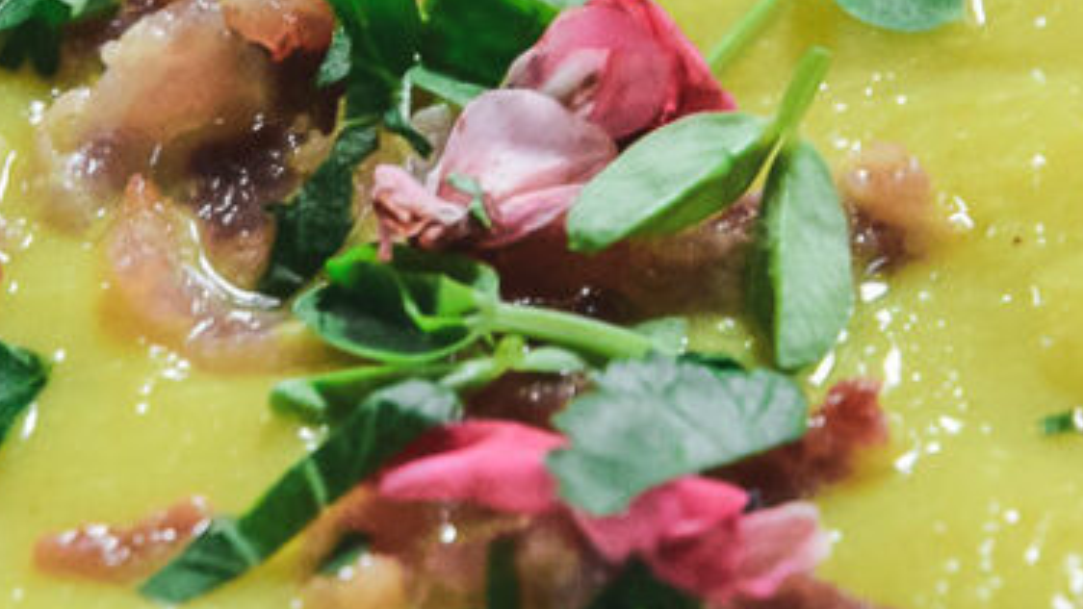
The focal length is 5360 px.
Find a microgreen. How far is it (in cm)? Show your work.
Location: (304, 489)
Edge pixels: (157, 598), (437, 391)
Apparent span = √((437 - 157)² + (598 - 391)²) = 348 px
Actual span ≈ 1.6 cm
Depth = focal length · actual span / apparent span = 5360 · 1.6 / 348 = 24.6 cm
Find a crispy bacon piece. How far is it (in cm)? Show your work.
Location: (154, 99)
Edge pixels: (50, 174), (238, 41)
Apparent span = √((238 - 50)² + (174 - 41)²) = 230 px
Actual span ≈ 1.2 cm
Depth = focal length · actual span / apparent span = 5360 · 1.2 / 230 = 28.0 cm
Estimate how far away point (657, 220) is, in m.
0.26
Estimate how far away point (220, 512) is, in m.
0.26
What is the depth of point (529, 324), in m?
0.26
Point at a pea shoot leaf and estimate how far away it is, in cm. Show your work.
Location: (668, 428)
Edge pixels: (555, 460), (801, 391)
Apparent span = √((801 - 555)² + (460 - 391)²) = 255 px
Actual span ≈ 1.2 cm
Depth = focal length · actual span / apparent span = 5360 · 1.2 / 255 = 25.2 cm
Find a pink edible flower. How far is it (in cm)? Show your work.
Location: (648, 529)
Edge pixels: (388, 469), (821, 558)
Apparent span = √((821 - 388)² + (558 - 469)²) = 442 px
Actual span ≈ 2.0 cm
Depth = focal length · actual span / apparent span = 5360 · 2.0 / 442 = 24.3 cm
